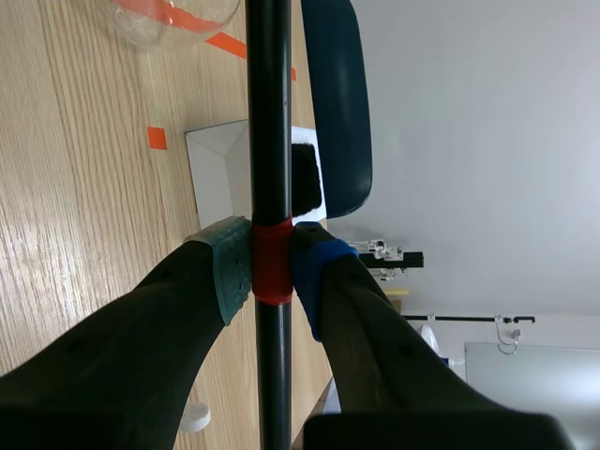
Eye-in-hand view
<question>Straight-line distance, the point at x=355, y=231 to the point at x=582, y=97?
a) 1.2 m b) 2.2 m</question>
<answer>a</answer>
<question>Does the point at x=556, y=300 or the point at x=476, y=156 sit farther from the camera?
a) the point at x=556, y=300 b) the point at x=476, y=156</question>
<answer>a</answer>
<question>Guess how far the point at x=414, y=87 is from the lens.
a) 0.9 m b) 1.4 m c) 0.6 m d) 0.4 m</question>
<answer>b</answer>
<question>How far does the camera sit from the point at x=582, y=97?
a) 1.3 m b) 0.7 m c) 0.4 m</question>
<answer>a</answer>
<question>How far is the point at x=355, y=231 from me, looking through this camera?
a) 2.1 m b) 0.6 m c) 1.1 m</question>
<answer>a</answer>
<question>For this image, determine the depth of the point at x=121, y=107.
a) 0.2 m b) 0.5 m c) 0.3 m</question>
<answer>c</answer>
